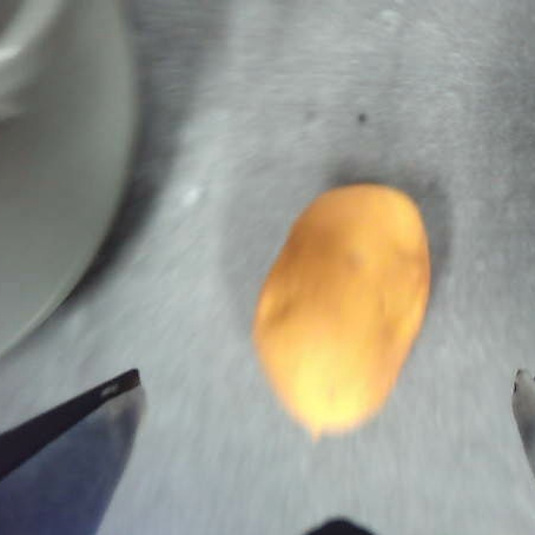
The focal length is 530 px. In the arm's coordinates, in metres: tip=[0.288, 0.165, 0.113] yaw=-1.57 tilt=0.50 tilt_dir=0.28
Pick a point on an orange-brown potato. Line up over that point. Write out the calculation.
Orange-brown potato: pixel (343, 297)
Going straight down, the gripper lands at: (351, 371)
Error right in the image ≈ -0.003 m
Error up in the image ≈ 0.025 m
Image right, in the arm's axes = (cos(yaw), sin(yaw)) = (cos(-1.57), sin(-1.57)) = (0.001, -1.000)
Image up, in the arm's axes = (-sin(yaw), cos(yaw)) = (1.000, 0.001)
Move = error right * image right + error up * image up = -0.003 * (0.001, -1.000) + 0.025 * (1.000, 0.001) = (0.025, 0.003) m
Goal = tip + move = (0.288, 0.165) + (0.025, 0.003) = (0.313, 0.168) m
Distance to move = sqrt(0.025^2 + 0.003^2) = 0.025 m
Lined up before the move (within 0.02 m)? 0.025 >= 0.02, so no
